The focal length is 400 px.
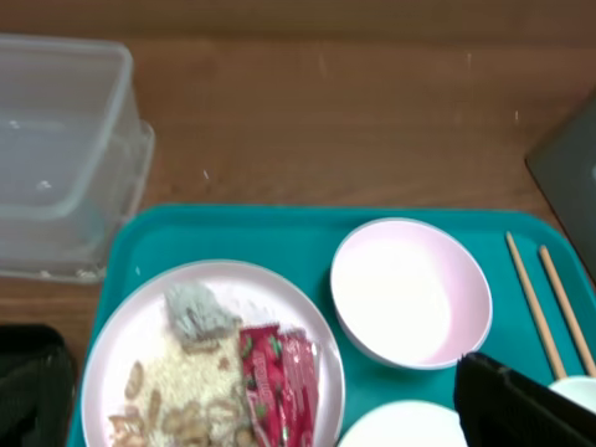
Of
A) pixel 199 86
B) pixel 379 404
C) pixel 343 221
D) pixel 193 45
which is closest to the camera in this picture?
pixel 379 404

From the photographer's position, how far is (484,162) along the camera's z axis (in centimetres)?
45.1

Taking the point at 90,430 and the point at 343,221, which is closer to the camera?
the point at 90,430

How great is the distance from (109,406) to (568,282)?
0.39 metres

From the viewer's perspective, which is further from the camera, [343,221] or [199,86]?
[199,86]

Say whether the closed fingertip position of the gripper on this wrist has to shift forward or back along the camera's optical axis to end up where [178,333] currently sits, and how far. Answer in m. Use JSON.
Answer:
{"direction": "forward", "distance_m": 0.204}

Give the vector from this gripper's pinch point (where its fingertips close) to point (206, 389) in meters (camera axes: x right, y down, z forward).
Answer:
(-0.055, 0.083, 0.184)

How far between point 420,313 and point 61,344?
28.5 centimetres

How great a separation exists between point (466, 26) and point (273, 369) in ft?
1.68

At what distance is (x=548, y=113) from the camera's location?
1.650ft

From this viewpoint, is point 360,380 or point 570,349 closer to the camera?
point 360,380

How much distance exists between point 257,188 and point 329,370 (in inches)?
7.45

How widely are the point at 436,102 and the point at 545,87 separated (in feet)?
0.49

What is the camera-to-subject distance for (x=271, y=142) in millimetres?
441

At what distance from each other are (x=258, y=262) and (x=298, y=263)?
0.116ft

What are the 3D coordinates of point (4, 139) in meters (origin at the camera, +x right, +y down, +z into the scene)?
(-0.317, -0.091, 0.408)

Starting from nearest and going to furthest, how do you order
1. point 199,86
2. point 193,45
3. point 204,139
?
point 204,139
point 199,86
point 193,45

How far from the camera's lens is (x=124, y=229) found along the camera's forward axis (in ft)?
1.14

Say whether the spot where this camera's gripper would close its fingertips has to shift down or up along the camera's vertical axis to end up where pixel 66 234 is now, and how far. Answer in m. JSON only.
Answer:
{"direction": "up", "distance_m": 0.026}

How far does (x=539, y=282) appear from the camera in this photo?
374 mm

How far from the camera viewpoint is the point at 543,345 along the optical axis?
34.3 cm

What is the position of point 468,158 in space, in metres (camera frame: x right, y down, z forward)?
(0.184, -0.071, 0.453)

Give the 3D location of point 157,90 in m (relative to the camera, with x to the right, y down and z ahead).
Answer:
(-0.169, -0.160, 0.470)

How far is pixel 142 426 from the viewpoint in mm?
270

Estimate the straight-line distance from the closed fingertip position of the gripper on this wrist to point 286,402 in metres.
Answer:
0.19

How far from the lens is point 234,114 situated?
459 mm

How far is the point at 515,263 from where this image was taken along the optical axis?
14.96 inches
